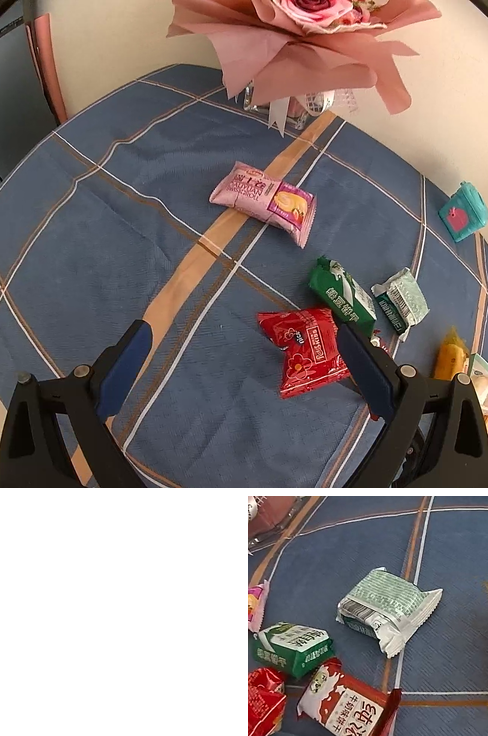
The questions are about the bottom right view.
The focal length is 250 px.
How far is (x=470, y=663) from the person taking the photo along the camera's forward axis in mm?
168

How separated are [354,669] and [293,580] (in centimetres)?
15.9

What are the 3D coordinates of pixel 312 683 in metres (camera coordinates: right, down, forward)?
(-0.042, 0.048, 0.178)

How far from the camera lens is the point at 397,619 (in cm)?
18.5

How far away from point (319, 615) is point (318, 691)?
9.5cm

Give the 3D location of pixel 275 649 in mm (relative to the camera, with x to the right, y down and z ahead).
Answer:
(-75, 24, 194)

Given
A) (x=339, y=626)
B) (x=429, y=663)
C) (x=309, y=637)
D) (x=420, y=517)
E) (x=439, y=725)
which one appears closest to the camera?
(x=439, y=725)

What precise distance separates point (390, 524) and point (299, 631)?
0.565 feet

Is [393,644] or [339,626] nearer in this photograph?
[393,644]

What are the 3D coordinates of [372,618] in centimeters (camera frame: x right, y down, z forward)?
(0.3, 0.2, 18.8)

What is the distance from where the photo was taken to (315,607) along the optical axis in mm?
258

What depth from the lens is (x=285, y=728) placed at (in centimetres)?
19.1

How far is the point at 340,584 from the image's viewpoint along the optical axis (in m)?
0.27

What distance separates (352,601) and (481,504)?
21.3cm

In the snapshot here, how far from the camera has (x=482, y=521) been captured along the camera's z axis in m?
0.26

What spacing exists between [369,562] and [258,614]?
0.434 feet

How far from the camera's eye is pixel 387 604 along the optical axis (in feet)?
0.63

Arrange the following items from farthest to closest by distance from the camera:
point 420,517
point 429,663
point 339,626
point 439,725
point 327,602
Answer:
point 420,517, point 327,602, point 339,626, point 429,663, point 439,725

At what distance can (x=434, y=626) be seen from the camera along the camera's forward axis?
19.7 centimetres

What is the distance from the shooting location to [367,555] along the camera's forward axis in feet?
0.91

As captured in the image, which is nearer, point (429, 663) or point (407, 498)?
point (429, 663)

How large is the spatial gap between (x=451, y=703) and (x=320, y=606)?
6.31 inches

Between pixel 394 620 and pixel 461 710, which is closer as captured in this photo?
pixel 461 710
